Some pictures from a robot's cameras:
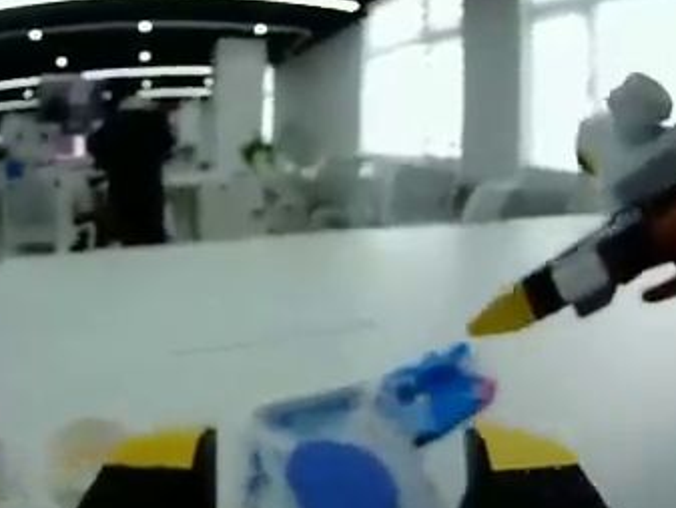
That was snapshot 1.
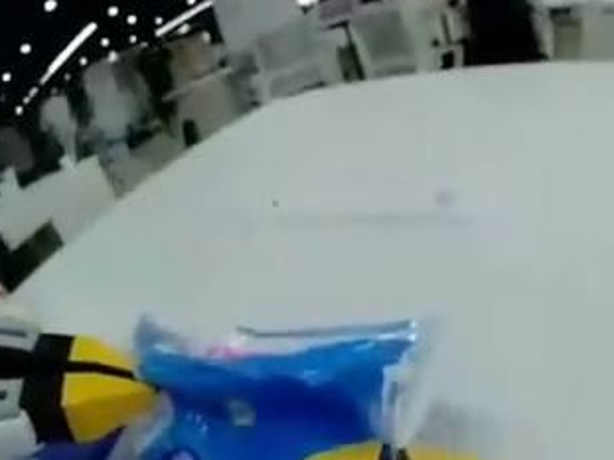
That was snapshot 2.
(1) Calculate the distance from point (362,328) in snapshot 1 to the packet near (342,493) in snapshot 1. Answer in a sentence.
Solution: Measured in 3D, the distance from point (362,328) in snapshot 1 to the packet near (342,493) in snapshot 1 is 0.32 meters.
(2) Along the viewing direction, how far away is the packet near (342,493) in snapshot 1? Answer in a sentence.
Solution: From the lens, the packet near (342,493) in snapshot 1 is about 0.27 meters away.
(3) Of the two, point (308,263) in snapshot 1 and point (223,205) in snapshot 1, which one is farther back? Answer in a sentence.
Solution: For point (308,263) in snapshot 1 versus point (223,205) in snapshot 1, the deeper object is point (223,205) in snapshot 1.
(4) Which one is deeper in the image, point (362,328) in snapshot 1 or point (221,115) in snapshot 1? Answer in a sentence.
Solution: Of point (221,115) in snapshot 1 and point (362,328) in snapshot 1, the one with the larger depth is point (221,115) in snapshot 1.
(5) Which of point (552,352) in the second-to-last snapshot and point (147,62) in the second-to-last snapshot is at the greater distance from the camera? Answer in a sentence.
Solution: Given point (552,352) in the second-to-last snapshot and point (147,62) in the second-to-last snapshot, the farther one from the lens is point (147,62) in the second-to-last snapshot.
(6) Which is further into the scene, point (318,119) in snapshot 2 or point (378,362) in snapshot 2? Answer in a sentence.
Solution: Seen from the camera, of point (318,119) in snapshot 2 and point (378,362) in snapshot 2 the further one is point (318,119) in snapshot 2.
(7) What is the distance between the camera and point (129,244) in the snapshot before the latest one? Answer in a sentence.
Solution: Seen from the camera, point (129,244) in the snapshot before the latest one lies at a depth of 2.53 meters.
